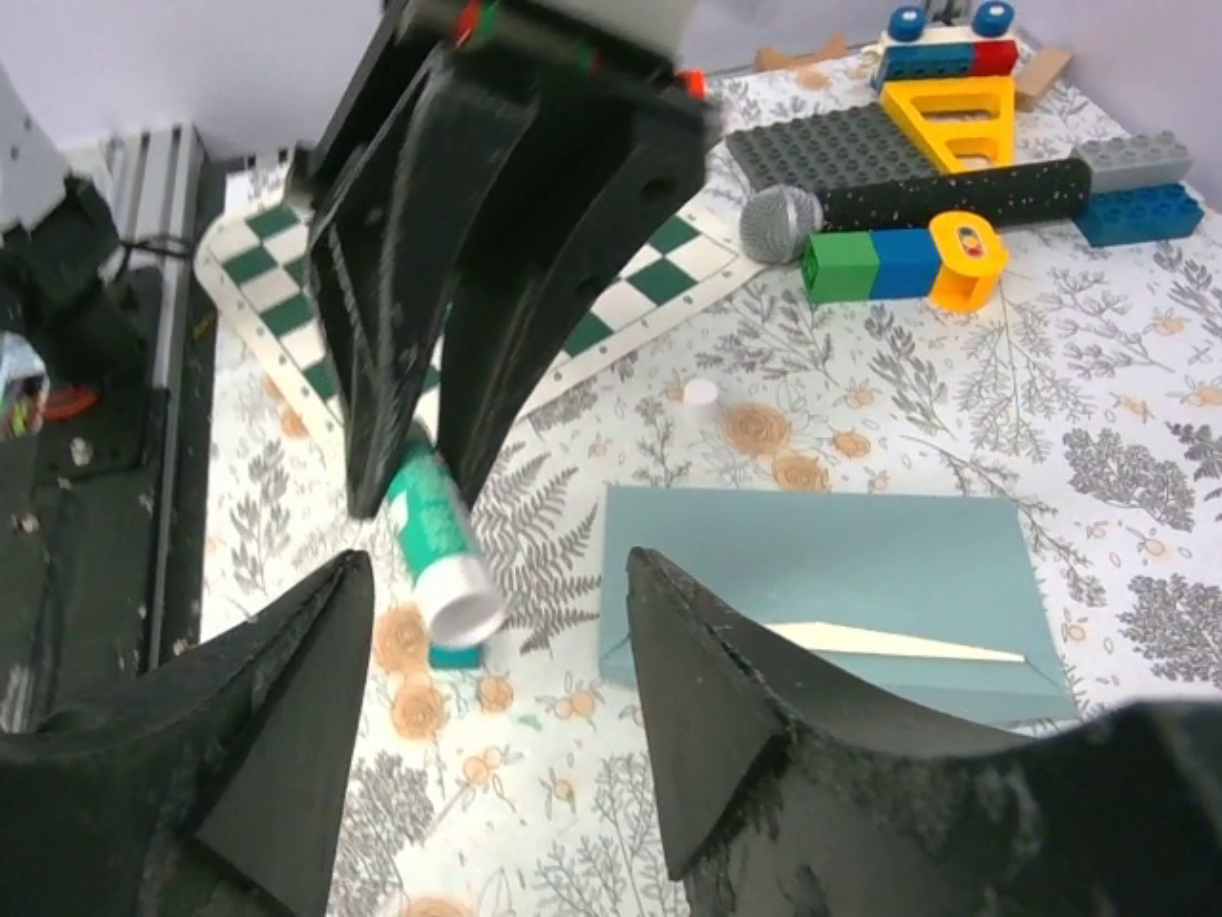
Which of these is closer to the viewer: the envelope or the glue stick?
glue stick
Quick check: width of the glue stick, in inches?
0.7
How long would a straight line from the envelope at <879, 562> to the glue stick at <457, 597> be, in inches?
12.8
